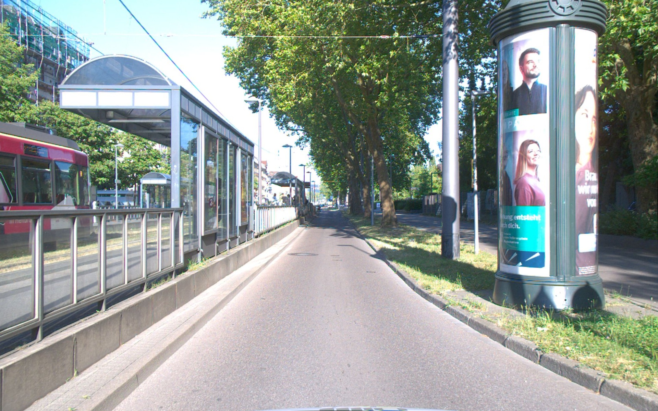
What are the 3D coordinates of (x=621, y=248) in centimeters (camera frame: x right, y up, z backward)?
(799, -124, -1539)

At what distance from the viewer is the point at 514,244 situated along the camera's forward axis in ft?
27.6

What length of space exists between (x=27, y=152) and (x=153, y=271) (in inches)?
396

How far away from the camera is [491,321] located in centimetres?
718

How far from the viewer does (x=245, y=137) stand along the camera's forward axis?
48.2 ft

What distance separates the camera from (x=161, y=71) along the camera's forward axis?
8.42 m

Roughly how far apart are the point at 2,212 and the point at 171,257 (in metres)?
4.02

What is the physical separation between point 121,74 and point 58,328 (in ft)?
17.0

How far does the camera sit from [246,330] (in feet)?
22.9

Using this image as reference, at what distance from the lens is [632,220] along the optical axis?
54.1 ft

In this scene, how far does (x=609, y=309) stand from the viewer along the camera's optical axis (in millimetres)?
6917

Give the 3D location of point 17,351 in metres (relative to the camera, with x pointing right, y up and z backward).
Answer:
(-2.22, -1.00, -3.88)

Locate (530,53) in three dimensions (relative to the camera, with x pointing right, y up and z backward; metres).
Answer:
(2.89, 2.09, -8.17)

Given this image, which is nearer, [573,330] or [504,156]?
[573,330]

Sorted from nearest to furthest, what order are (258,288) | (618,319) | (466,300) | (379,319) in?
(618,319), (379,319), (466,300), (258,288)

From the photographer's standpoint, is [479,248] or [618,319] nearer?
[618,319]

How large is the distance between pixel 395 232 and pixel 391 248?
865 cm

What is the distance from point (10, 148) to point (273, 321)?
10.1 metres

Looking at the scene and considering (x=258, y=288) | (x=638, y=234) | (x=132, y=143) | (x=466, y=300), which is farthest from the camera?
(x=132, y=143)

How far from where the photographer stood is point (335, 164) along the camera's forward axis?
256 feet

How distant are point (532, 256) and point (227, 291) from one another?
4.83 metres

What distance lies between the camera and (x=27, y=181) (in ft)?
47.9
